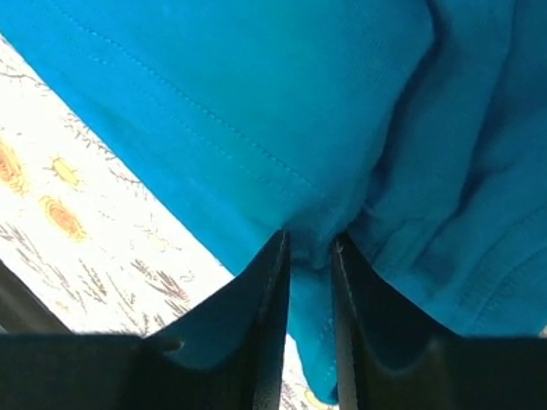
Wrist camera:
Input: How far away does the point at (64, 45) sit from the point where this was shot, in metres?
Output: I'd say 0.159 m.
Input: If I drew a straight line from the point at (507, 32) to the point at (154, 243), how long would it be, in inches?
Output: Just about 6.5 in.
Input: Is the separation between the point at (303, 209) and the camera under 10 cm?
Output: No.
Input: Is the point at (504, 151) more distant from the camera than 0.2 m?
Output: No.
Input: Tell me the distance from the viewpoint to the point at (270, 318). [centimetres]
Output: Estimated at 9.3 cm.
